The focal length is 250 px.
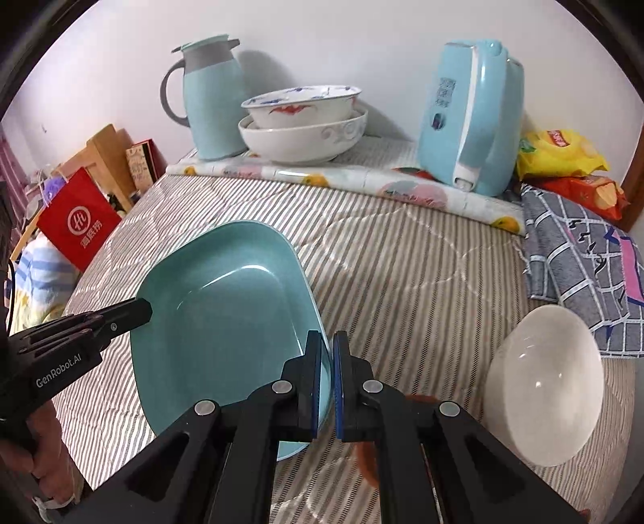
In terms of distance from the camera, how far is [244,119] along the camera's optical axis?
32.6 centimetres

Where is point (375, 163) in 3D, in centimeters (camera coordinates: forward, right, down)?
(34.4, 7.4, -16.7)

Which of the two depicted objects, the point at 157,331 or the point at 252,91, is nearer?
the point at 157,331

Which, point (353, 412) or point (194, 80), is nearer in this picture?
point (353, 412)

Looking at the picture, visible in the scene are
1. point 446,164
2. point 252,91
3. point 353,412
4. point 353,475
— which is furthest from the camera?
point 252,91

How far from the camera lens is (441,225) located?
263mm

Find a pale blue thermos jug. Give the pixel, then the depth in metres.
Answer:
(213,101), 0.310 metres

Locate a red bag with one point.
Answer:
(77, 222)

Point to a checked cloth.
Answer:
[584, 258]

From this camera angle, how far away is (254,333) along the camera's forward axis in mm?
155

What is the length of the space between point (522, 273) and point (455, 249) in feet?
0.294

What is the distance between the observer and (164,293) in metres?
0.159

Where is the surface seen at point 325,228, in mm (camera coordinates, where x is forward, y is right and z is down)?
(276, -1, -52)

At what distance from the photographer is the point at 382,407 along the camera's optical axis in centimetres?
6.6

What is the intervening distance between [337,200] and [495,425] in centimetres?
28.6

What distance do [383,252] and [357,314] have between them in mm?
74

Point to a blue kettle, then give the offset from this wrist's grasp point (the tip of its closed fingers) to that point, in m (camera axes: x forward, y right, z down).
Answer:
(471,117), offset (0.040, 0.135, -0.184)

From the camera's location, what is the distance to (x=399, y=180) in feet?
0.889

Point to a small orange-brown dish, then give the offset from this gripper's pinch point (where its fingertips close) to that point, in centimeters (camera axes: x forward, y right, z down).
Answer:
(366,456), offset (-0.3, 2.4, 7.9)

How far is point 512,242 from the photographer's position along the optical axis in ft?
0.790

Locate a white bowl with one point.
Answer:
[543, 387]

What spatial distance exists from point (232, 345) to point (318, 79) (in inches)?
17.66

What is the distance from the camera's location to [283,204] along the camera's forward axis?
12.03 inches
